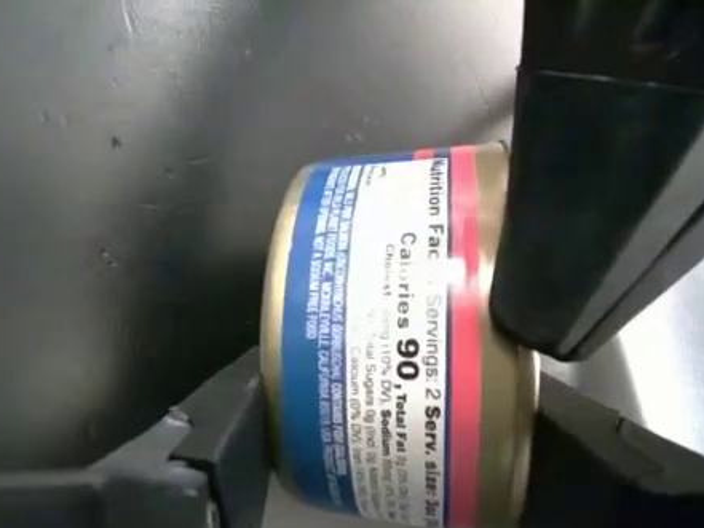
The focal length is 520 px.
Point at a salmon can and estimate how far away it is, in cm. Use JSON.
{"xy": [401, 385], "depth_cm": 7.7}
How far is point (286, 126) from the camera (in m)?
0.170
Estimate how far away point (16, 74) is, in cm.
12.3
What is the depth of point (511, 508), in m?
0.080
